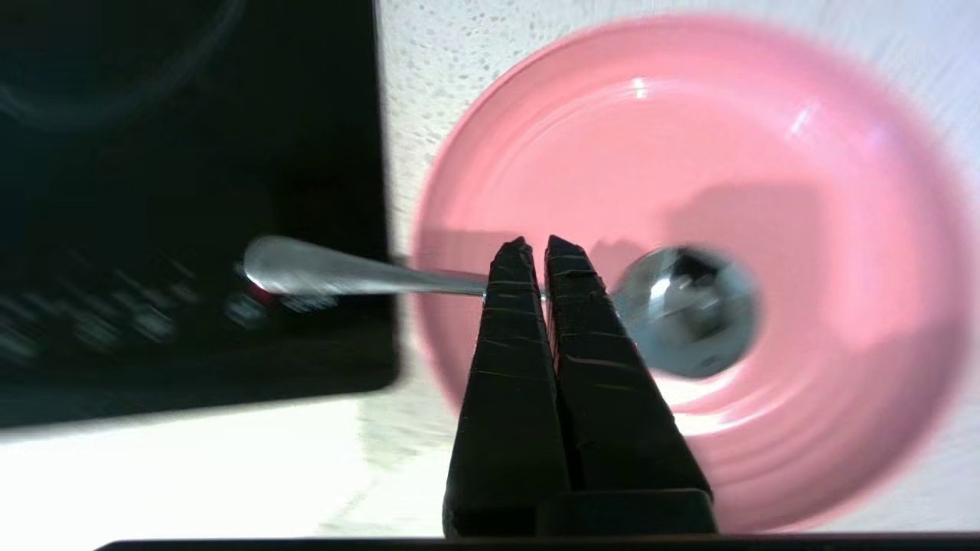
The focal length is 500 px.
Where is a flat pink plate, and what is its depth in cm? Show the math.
Pixel: (803, 153)
Endpoints: (517, 64), (935, 419)
Size in pixels = sqrt((935 - 517)^2 + (419 - 64)^2) = 548 px
Real size ≈ 21.0 cm
Depth = focal length * real size / size in pixels = 500 * 21.0 / 548 = 19.2 cm
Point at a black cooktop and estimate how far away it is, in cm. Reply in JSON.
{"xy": [184, 190], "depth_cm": 24.3}
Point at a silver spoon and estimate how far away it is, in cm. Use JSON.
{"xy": [685, 311], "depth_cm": 20.2}
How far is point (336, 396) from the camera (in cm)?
21.6
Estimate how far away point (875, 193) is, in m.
0.199
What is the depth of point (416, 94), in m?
0.246
